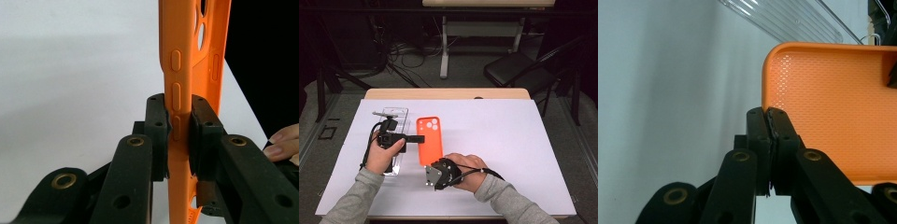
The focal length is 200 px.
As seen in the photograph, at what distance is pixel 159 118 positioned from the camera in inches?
3.41

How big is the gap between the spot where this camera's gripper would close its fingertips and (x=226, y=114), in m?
0.355

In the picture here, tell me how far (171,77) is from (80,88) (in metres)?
0.159

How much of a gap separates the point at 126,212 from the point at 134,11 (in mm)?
345

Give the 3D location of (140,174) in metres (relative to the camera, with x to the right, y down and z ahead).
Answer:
(-0.002, 0.018, 0.058)

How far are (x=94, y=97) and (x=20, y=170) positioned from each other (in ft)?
0.326

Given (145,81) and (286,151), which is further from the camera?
(145,81)

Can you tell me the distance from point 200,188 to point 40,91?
0.547 ft

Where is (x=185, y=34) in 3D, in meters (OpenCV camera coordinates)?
(0.014, -0.031, 0.080)

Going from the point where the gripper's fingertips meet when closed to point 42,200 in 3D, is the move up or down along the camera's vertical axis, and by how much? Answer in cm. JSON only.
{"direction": "down", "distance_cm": 1.6}

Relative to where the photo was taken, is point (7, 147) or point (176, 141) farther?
point (7, 147)

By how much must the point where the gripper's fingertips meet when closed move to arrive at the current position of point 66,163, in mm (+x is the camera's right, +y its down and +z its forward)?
(-92, 39, 75)

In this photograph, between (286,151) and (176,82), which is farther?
(286,151)

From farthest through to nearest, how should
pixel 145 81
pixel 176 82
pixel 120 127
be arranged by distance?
pixel 145 81, pixel 120 127, pixel 176 82

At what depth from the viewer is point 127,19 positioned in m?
0.317

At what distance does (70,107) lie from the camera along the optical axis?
0.208 meters

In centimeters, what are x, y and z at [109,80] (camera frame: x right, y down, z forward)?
(-4.8, -3.9, 25.2)

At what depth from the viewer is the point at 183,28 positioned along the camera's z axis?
0.259 ft

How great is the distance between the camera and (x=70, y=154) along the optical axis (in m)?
0.192

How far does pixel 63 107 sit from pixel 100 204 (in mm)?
173

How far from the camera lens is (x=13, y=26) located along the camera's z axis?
0.198m

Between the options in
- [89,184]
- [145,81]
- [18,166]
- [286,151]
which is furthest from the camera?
[145,81]

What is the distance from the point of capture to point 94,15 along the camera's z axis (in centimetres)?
27.4

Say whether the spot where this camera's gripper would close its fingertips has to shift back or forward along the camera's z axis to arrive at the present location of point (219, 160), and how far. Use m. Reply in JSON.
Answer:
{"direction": "back", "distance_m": 0.034}

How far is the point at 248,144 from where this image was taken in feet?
0.234

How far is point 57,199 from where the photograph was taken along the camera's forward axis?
5.4 cm

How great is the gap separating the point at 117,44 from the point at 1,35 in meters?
0.132
